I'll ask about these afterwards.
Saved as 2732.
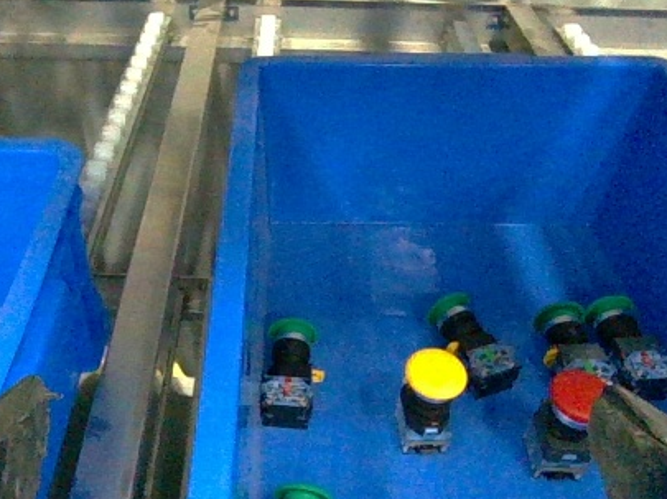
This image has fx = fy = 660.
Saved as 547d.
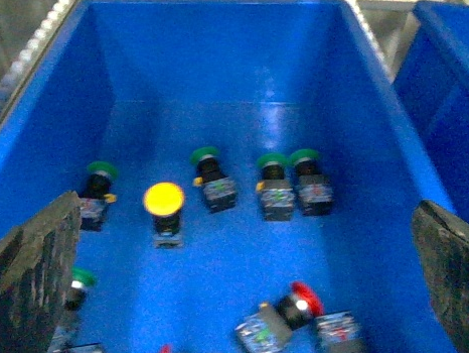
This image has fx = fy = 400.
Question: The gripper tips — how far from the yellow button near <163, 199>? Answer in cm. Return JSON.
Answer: {"estimate_cm": 35.2}

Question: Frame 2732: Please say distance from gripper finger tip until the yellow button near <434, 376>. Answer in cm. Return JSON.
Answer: {"estimate_cm": 33.6}

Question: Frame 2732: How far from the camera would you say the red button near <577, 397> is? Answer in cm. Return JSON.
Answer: {"estimate_cm": 39.7}

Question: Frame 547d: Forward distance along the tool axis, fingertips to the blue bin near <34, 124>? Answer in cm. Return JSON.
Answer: {"estimate_cm": 25.1}

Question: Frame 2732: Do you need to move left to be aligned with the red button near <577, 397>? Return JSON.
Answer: {"estimate": false}

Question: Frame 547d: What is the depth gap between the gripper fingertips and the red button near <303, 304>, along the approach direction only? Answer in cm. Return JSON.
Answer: {"estimate_cm": 15.9}

